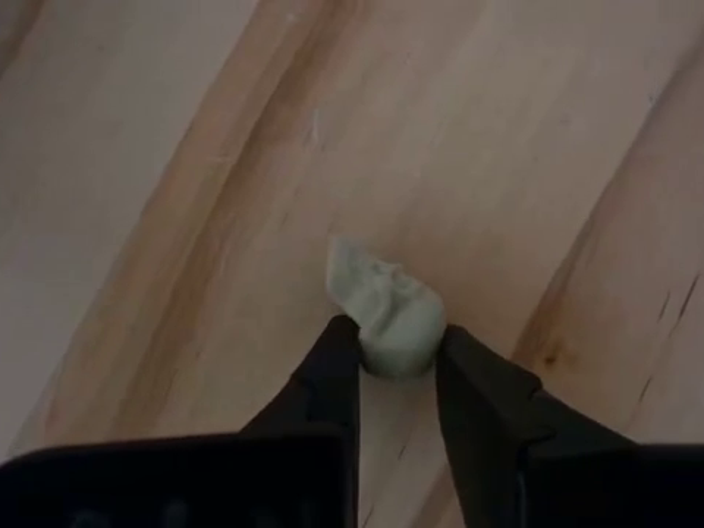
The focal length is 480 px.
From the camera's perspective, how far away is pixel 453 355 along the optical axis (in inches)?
3.46

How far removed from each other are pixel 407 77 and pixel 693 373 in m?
0.101

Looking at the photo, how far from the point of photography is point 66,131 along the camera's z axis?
0.367ft

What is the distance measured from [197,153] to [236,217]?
17 mm

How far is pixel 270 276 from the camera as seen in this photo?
11.2 cm

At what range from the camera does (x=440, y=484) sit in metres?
0.113

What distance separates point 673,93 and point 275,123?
0.316ft

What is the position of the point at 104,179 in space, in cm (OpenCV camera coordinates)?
(-5.7, -1.9, 11.2)

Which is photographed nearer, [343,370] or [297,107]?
[343,370]

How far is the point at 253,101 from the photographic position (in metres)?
0.111

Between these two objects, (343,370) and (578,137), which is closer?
(343,370)

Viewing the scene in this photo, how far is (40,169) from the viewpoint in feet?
0.368

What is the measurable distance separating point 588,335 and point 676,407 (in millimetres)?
29

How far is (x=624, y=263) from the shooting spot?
0.367ft

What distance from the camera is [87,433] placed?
4.48 inches

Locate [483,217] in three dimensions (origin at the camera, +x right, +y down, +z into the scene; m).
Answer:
(0.031, -0.011, 0.112)

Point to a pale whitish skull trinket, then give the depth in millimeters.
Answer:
(389,314), 97 millimeters
